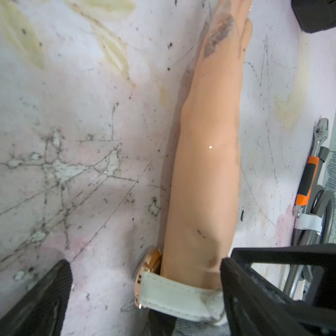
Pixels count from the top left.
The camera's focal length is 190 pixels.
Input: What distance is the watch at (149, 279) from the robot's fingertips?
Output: I'd put it at 2.3 cm.
